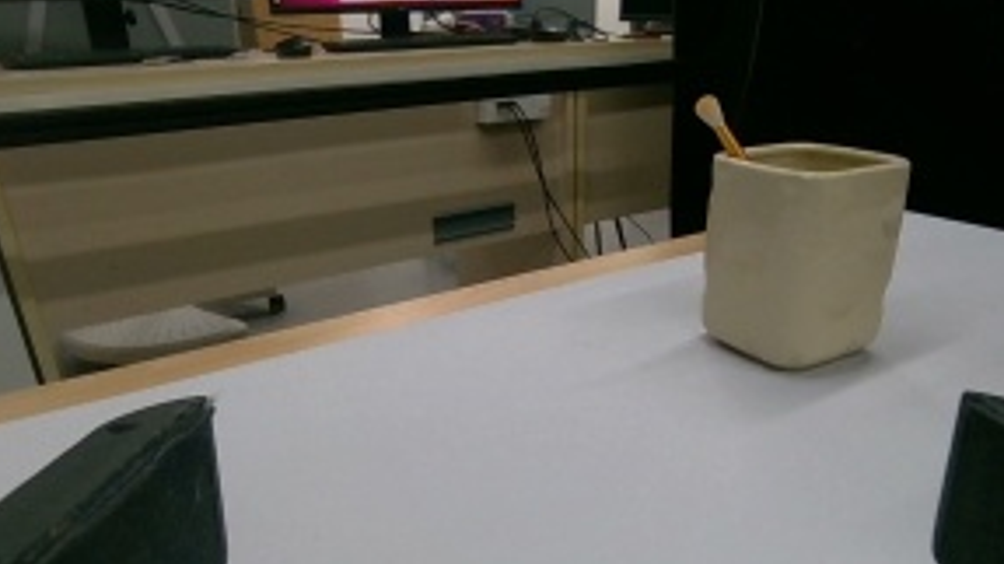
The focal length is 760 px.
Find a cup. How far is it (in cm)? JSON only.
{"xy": [809, 197], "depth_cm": 37.0}
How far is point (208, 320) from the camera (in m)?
1.89
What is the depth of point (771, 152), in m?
0.44
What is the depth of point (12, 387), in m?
1.29
